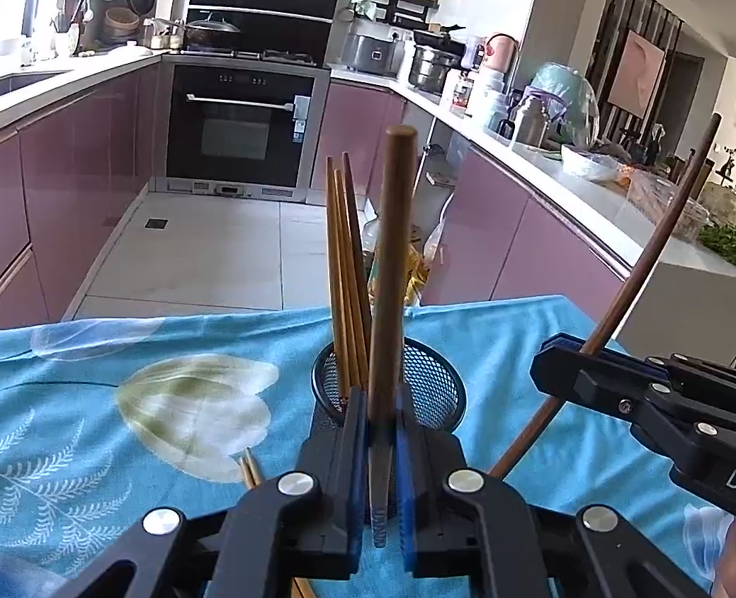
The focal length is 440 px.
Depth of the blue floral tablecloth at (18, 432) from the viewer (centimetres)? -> The blue floral tablecloth at (18, 432) lies at roughly 23.3 cm from the camera.
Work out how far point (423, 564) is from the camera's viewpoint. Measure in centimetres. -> The z-distance from the camera to point (423, 564) is 6.8 cm.
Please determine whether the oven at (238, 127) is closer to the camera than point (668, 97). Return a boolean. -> true
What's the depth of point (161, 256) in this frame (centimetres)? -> In this image, the depth of point (161, 256) is roughly 174.8 cm.
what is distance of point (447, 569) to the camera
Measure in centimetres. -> From where the picture was taken, point (447, 569) is about 6.8 cm away.
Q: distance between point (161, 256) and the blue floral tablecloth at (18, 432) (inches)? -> The actual distance between point (161, 256) and the blue floral tablecloth at (18, 432) is close to 65.7 in.
